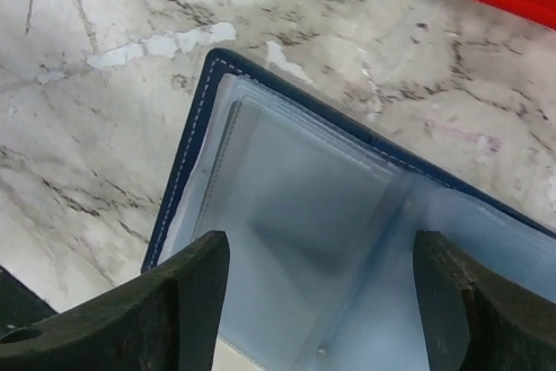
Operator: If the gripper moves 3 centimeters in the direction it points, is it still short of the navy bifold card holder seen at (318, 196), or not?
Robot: Nope.
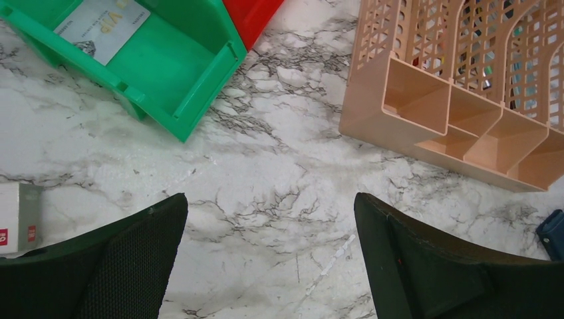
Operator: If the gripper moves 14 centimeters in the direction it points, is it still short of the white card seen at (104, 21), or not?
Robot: Yep.
